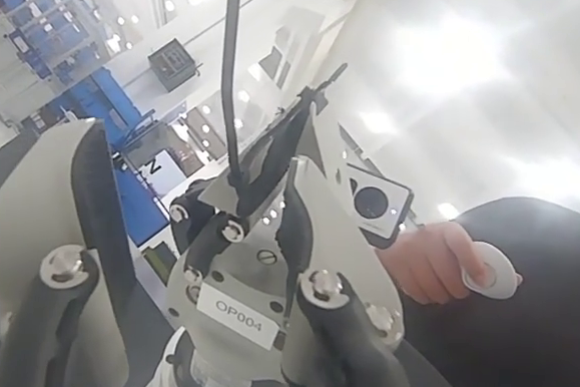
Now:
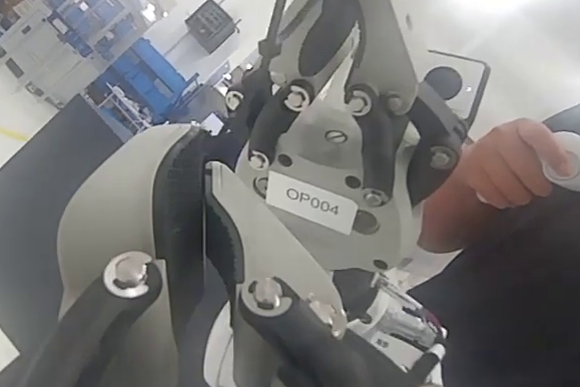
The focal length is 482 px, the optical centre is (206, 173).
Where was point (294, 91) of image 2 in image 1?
[230, 225]
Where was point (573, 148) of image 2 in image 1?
[490, 261]
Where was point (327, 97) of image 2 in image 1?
[261, 227]
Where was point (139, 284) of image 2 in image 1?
moved
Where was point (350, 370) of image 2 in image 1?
on the gripper
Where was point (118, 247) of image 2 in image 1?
moved
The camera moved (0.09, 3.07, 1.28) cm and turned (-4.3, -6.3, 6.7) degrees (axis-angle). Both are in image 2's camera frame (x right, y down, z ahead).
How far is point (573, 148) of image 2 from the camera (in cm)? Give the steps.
Same point in image 1: (490, 261)
Lens distortion: too large to triangulate
Depth by eye ≈ 38.0 cm
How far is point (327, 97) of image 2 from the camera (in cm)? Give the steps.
Same point in image 1: (261, 227)
Lens distortion: small
With the camera's turn undone = (261, 227) rotated by (4.3, 6.3, -6.7) degrees = (319, 181)
Parallax in y = 181 − 97 = 84 px
Pixels from centre = 181 − 173 = 8 px
Depth = (focal length × move down − pixels from centre × move ahead) ÷ parallax = (482 × 3.07 − 8 × 1.28) ÷ 84 = (1479.74 − 10.24) ÷ 84 = 1469.5 ÷ 84 = 17.5 cm
